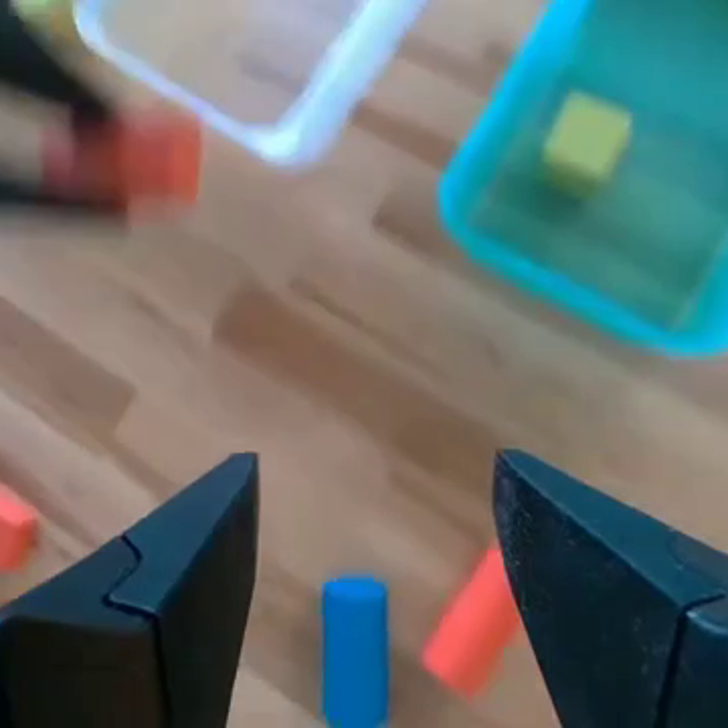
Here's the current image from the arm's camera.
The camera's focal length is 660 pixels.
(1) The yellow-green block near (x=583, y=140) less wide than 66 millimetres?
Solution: Yes
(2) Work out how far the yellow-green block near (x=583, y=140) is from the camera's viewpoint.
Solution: 29.0 centimetres
